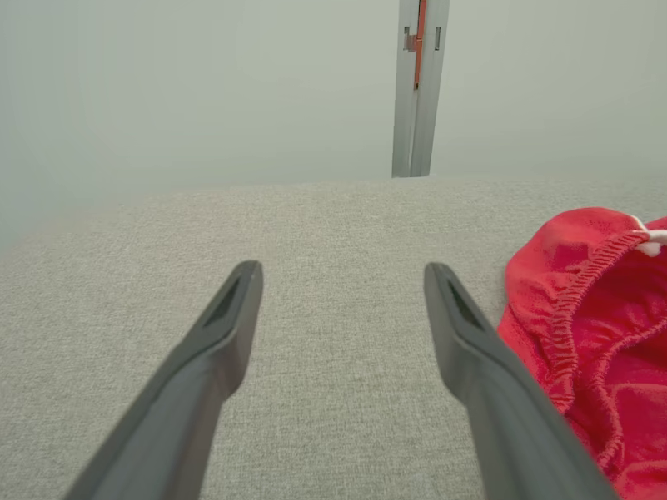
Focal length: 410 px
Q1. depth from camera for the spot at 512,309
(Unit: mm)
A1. 247 millimeters

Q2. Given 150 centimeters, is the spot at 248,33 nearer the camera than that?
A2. yes

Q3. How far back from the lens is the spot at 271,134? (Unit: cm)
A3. 74.2 centimeters

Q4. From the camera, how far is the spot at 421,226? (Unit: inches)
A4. 14.3 inches

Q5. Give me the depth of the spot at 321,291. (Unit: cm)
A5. 29.0 centimeters

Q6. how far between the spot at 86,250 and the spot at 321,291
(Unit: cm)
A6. 23.0 centimeters

